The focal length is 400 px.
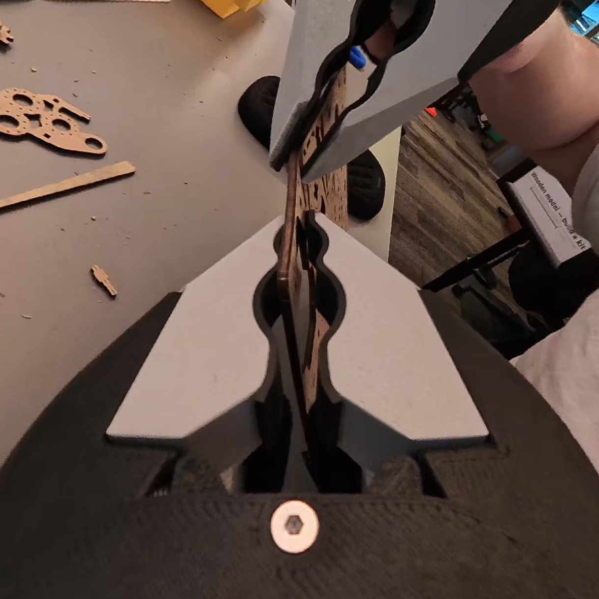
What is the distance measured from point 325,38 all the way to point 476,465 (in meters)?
0.129

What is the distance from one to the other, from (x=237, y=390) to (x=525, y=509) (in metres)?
0.047

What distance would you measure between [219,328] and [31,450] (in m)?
0.037

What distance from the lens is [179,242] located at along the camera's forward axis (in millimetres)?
253

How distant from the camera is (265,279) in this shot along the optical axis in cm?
10.0

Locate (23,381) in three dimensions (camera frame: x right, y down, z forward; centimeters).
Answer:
(-11.5, 3.3, 17.2)

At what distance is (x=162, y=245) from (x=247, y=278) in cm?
16.3

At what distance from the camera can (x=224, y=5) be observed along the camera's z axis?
0.420 meters

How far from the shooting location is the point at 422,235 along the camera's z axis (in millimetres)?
2162

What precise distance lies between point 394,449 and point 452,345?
1.01 inches

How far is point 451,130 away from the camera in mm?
3755

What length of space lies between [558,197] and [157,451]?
0.837m

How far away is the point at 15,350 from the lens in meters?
0.175

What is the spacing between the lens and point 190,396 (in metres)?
0.074

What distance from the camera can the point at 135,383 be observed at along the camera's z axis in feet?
0.251

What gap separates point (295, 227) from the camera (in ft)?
0.390

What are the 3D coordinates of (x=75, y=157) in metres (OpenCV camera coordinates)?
(-0.136, -0.088, 0.234)

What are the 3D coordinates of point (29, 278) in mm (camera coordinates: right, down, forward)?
(-128, -11, 190)
